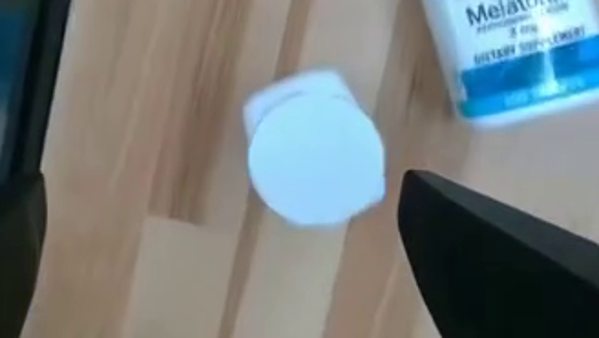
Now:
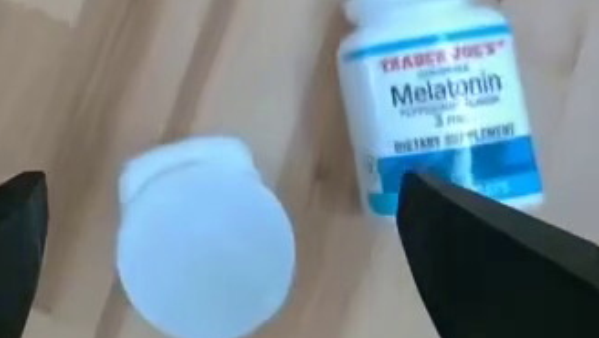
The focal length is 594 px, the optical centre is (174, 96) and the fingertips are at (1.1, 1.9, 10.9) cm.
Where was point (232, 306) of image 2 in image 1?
[341, 195]
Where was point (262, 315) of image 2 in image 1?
[368, 200]
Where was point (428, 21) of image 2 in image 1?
out of view
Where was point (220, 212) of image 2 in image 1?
[324, 129]
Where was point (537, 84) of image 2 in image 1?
out of view
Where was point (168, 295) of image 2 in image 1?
[293, 190]
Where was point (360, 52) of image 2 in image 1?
out of view
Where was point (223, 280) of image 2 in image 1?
[333, 177]
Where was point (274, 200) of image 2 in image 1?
[365, 115]
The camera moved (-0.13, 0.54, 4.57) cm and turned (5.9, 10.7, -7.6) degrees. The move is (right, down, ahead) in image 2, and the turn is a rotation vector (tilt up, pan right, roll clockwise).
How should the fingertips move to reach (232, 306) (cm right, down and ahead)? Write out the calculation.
Match in image 1: (341, 195)
Lens distortion: small
With the camera's turn undone = (341, 195) rotated by (-5.9, -10.7, 7.6) degrees = (210, 269)
Shift in y = 269 - 306 = -37 px
Pixels from centre = 269 - 96 = 173 px
Depth = (focal length * move down - pixels from centre * move ahead) / shift = (594 * 0.54 - 173 * 4.57) / (-37) = (320.76 - 790.61) / (-37) = -469.85 / (-37) = 12.7 cm
Right of the camera = (x - centre x) * depth / focal length = (232 - 174) * 12.7 / 594 = 1.2 cm
Down from the camera = (y - centre y) * depth / focal length = (306 - 96) * 12.7 / 594 = 4.5 cm
Offset = (right, down, depth) - fingertips = (1.2, 4.5, 12.7) - (1.1, 1.9, 10.9) = (0.1, 2.6, 1.8) cm
Would the fingertips close on that exact spot? no
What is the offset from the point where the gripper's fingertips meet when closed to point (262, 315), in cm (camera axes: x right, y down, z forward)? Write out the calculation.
Match in image 1: (368, 200)
Lens distortion: small
With the camera's turn undone = (368, 200) rotated by (-5.9, -10.7, 7.6) degrees = (236, 276)
Shift in y = 276 - 315 = -39 px
Pixels from centre = 276 - 96 = 180 px
Depth = (focal length * move down - pixels from centre * move ahead) / shift = (594 * 0.54 - 180 * 4.57) / (-39) = (320.76 - 822.6) / (-39) = -501.84 / (-39) = 12.9 cm
Right of the camera = (x - centre x) * depth / focal length = (262 - 174) * 12.9 / 594 = 1.9 cm
Down from the camera = (y - centre y) * depth / focal length = (315 - 96) * 12.9 / 594 = 4.8 cm
Offset = (right, down, depth) - fingertips = (1.9, 4.8, 12.9) - (1.1, 1.9, 10.9) = (0.8, 2.9, 2.0) cm
Would the fingertips close on that exact spot? no
